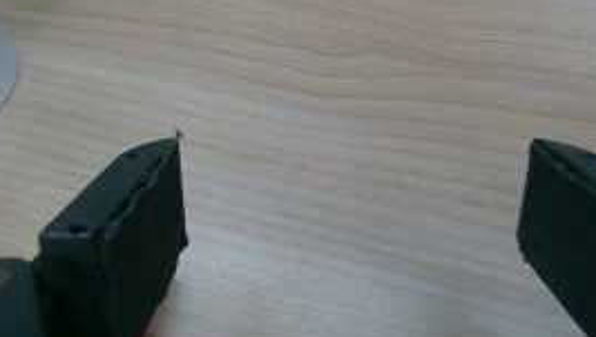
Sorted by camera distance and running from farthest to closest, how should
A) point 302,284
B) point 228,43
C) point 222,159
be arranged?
point 228,43, point 222,159, point 302,284

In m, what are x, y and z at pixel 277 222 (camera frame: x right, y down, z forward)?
(-0.006, 0.016, 0.148)

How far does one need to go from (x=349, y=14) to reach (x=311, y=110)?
0.048 m

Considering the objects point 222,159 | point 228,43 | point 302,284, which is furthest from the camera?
point 228,43

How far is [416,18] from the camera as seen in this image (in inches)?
7.22

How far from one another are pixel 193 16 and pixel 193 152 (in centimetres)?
6.4

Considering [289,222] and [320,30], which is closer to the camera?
[289,222]

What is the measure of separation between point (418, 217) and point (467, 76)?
58mm

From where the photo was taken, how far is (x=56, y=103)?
17.6 cm

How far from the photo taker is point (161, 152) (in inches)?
3.49

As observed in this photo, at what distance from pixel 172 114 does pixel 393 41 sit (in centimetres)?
8.5

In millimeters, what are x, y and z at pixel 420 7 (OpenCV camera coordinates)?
(48, -63, 186)

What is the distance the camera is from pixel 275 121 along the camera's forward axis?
165 millimetres

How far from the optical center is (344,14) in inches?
7.37

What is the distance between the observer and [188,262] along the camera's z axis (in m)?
0.144

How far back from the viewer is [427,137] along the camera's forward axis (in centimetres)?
15.8

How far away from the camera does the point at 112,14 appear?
0.196 metres

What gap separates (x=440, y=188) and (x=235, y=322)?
0.072 meters

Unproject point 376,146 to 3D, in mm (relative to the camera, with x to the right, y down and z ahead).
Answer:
(26, -7, 158)

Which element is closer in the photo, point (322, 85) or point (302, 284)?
point (302, 284)

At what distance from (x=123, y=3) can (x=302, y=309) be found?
0.475 ft

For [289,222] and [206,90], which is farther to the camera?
[206,90]

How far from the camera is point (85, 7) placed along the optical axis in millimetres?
199
